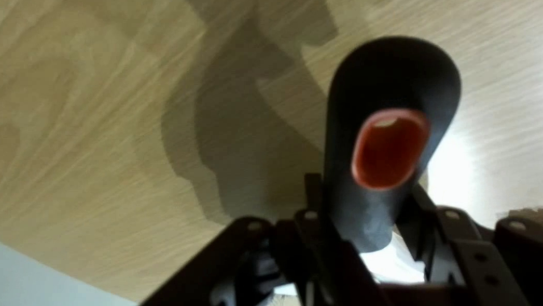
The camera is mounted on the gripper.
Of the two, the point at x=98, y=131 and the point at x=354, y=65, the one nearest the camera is the point at x=354, y=65.
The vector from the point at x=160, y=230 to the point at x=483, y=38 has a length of 32.5 centimetres.
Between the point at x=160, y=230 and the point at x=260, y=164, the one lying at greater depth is the point at x=160, y=230.
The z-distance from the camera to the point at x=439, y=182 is 23.1 centimetres.
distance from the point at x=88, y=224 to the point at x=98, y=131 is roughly 18.3 centimetres
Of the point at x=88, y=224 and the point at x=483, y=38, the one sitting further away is the point at x=88, y=224.
